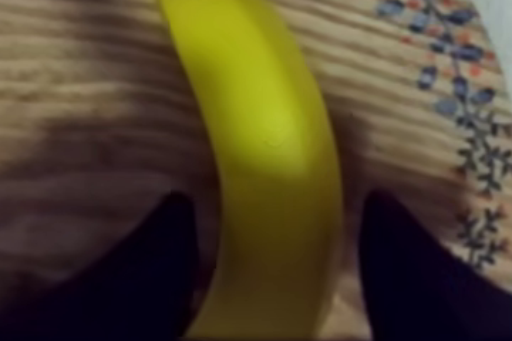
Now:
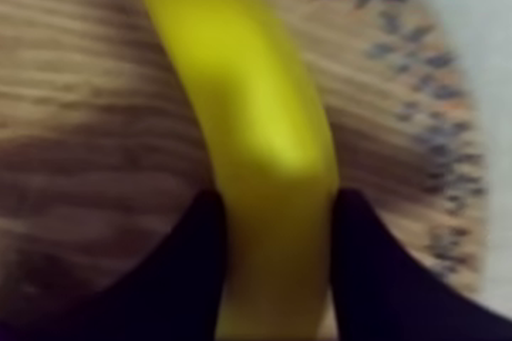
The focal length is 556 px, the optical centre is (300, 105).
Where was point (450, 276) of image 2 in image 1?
[486, 267]
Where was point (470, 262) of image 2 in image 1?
[506, 248]
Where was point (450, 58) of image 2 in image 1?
[470, 14]
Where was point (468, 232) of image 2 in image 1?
[504, 215]
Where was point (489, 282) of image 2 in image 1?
out of view
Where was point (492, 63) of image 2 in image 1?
out of view
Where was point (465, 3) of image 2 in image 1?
out of view
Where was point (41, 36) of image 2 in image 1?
out of view
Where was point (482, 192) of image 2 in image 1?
out of view
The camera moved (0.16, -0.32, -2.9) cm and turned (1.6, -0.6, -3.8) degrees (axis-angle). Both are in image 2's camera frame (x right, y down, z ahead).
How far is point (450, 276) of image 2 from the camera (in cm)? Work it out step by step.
Same point in image 1: (486, 267)
Lens distortion: too large to triangulate
Depth: about 19.3 cm
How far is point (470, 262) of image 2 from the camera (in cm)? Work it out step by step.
Same point in image 1: (506, 248)
Lens distortion: too large to triangulate
Depth: about 19.3 cm
